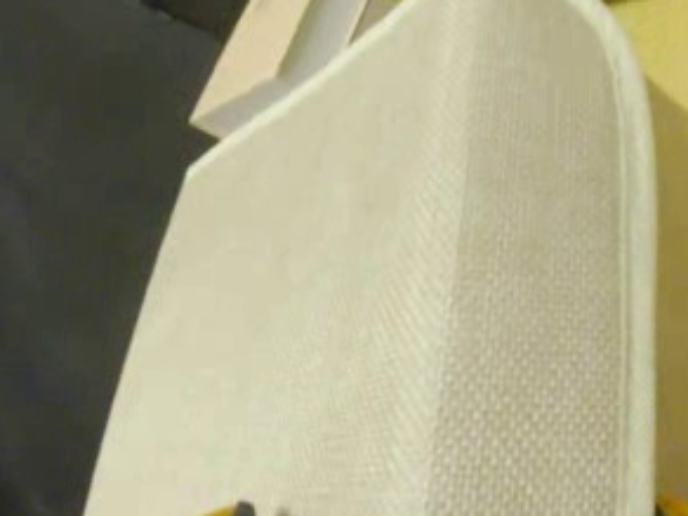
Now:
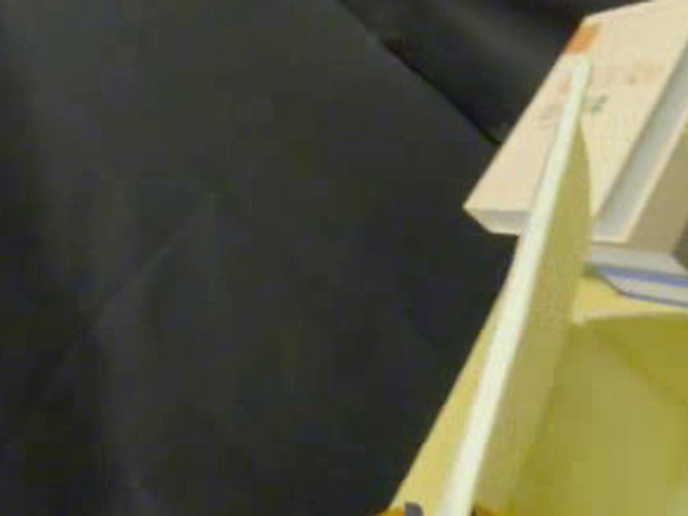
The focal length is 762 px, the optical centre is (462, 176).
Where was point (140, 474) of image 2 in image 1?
[25, 490]
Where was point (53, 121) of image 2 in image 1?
out of view
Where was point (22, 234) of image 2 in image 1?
out of view
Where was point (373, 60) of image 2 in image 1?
[134, 17]
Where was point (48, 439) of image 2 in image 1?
out of view
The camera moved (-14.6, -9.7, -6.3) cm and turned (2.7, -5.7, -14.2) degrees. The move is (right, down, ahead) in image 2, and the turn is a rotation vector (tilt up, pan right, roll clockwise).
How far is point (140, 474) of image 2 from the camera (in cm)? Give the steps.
In image 1: (25, 490)
Lens distortion: too large to triangulate
Depth ~ 85.0 cm
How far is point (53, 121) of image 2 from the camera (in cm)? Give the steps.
In image 1: out of view, so can't triangulate
Depth ~ 81.1 cm
